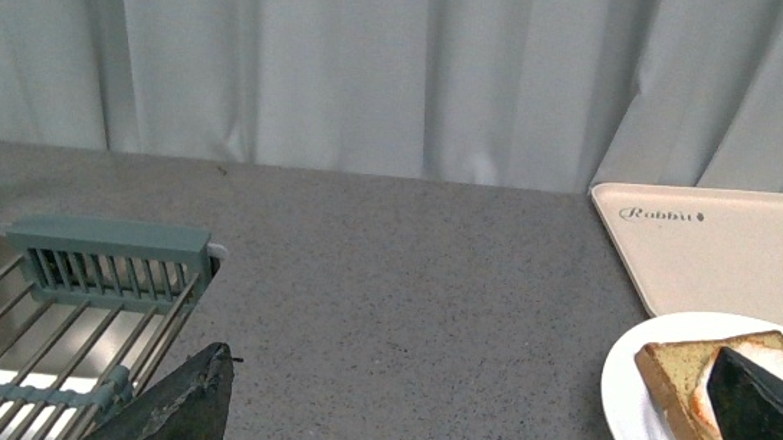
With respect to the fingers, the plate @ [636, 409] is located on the right.
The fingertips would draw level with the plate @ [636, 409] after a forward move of 20.1 centimeters.
